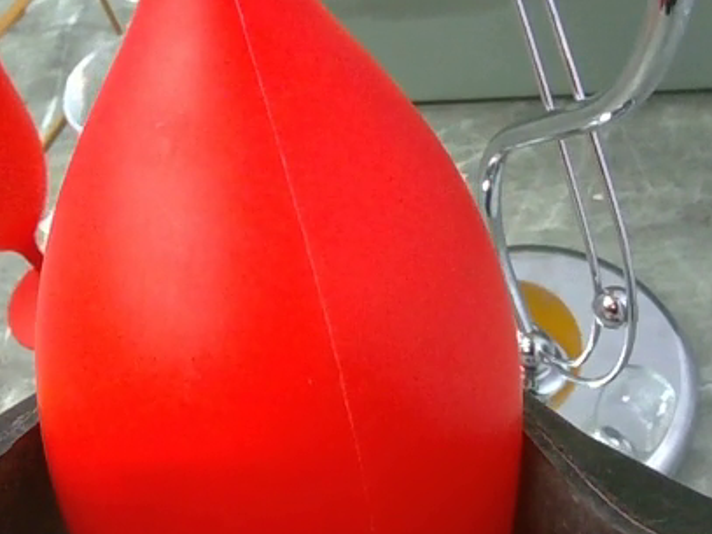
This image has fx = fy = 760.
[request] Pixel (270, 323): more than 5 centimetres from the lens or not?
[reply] yep
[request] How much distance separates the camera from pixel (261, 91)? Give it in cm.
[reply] 8.3 centimetres
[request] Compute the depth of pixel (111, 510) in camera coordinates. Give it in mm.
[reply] 89 millimetres
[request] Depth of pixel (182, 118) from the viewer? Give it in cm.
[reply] 8.2 centimetres
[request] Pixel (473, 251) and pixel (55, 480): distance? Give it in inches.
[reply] 2.4 inches
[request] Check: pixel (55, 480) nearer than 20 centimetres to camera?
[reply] yep
